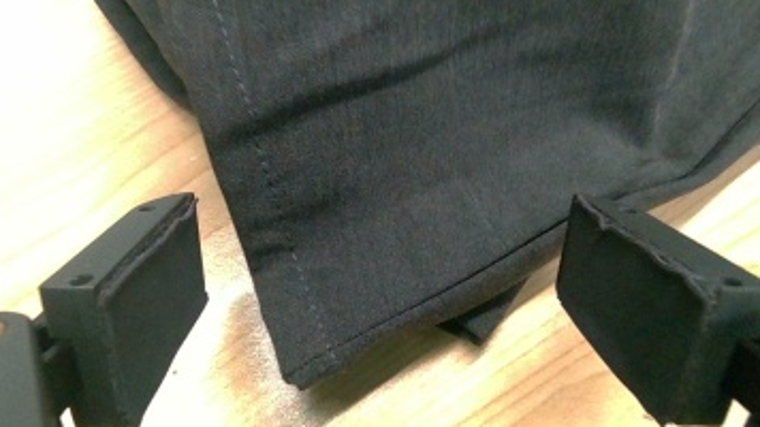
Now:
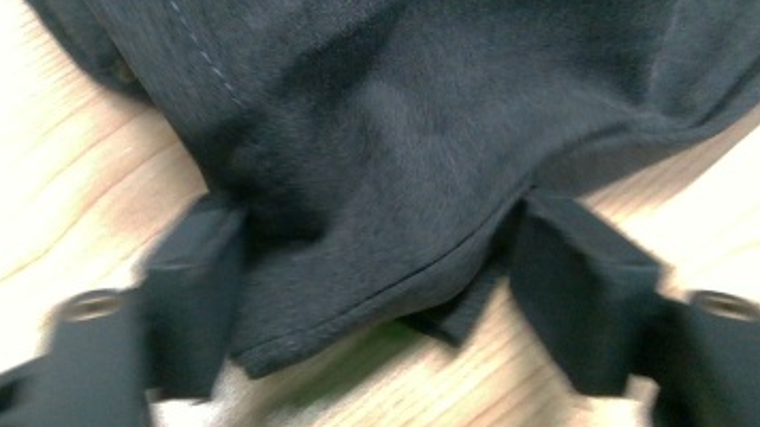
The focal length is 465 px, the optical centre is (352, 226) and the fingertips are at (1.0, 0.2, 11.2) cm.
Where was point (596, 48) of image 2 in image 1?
[608, 95]
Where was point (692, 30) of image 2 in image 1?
[690, 83]
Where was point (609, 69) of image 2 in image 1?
[619, 113]
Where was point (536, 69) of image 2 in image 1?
[556, 115]
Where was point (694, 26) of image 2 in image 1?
[692, 79]
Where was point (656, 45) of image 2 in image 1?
[658, 92]
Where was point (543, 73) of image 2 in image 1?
[562, 119]
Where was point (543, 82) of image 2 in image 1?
[562, 127]
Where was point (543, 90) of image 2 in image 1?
[562, 134]
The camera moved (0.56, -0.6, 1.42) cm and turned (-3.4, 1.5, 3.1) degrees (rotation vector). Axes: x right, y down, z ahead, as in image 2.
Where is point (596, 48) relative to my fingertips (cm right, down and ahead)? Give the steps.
Match in image 1: (608, 95)
Lens distortion: small
Corrected for the turn = (608, 95) rotated by (3.4, -1.5, -3.1) degrees = (589, 53)
Parallax in x = 589 − 596 = -7 px, too small to triangulate
Estimated depth ≈ 10.3 cm
Right of the camera = (x − centre x) × depth ÷ focal length = (596 − 352) × 10.3 ÷ 465 = 5.4 cm
Down from the camera = (y − centre y) × depth ÷ focal length = (48 − 226) × 10.3 ÷ 465 = -3.9 cm
From the fingertips = (right, down, depth) − fingertips = (5.4, -3.9, 10.3) − (1.0, 0.2, 11.2) = (4.4, -4.1, -0.9) cm
Would closing now pinch that exact spot? no
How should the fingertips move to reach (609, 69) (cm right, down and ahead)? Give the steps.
Match in image 1: (619, 113)
Lens distortion: small
Corrected for the turn = (619, 113) rotated by (3.4, -1.5, -3.1) degrees = (600, 71)
Parallax in x = 600 − 609 = -9 px, too small to triangulate
Estimated depth ≈ 10.5 cm
Right of the camera = (x − centre x) × depth ÷ focal length = (609 − 352) × 10.5 ÷ 465 = 5.8 cm
Down from the camera = (y − centre y) × depth ÷ focal length = (69 − 226) × 10.5 ÷ 465 = -3.5 cm
From the fingertips = (right, down, depth) − fingertips = (5.8, -3.5, 10.5) − (1.0, 0.2, 11.2) = (4.8, -3.7, -0.7) cm
Would closing now pinch that exact spot? no
